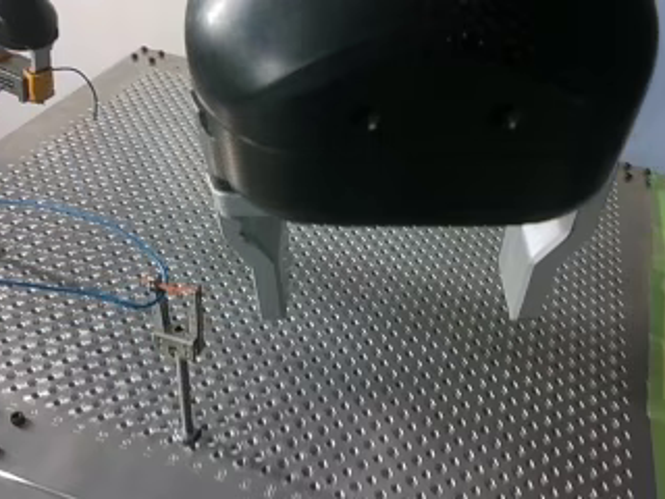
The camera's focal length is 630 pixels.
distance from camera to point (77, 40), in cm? 145.4
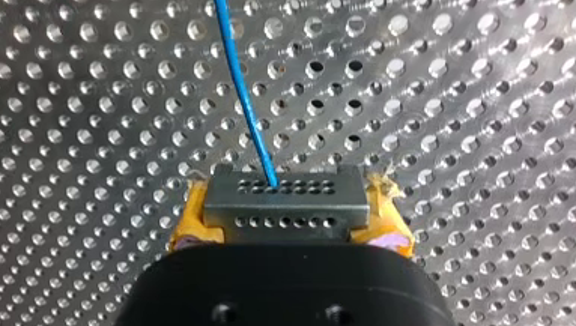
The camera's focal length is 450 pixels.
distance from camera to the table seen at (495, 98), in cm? 21.9
